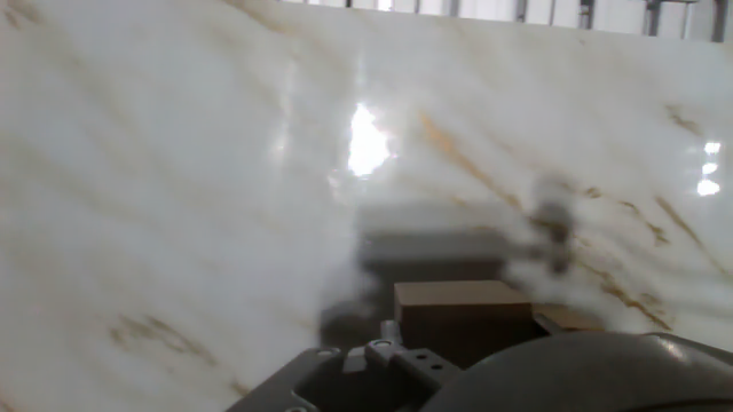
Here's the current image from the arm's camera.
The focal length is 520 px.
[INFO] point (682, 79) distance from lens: 14 inches
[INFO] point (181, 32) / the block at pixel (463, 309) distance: 11 inches
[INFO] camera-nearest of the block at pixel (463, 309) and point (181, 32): the block at pixel (463, 309)
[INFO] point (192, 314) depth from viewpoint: 14 inches
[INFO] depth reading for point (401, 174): 14 inches
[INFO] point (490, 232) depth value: 14 inches
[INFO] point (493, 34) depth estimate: 14 inches
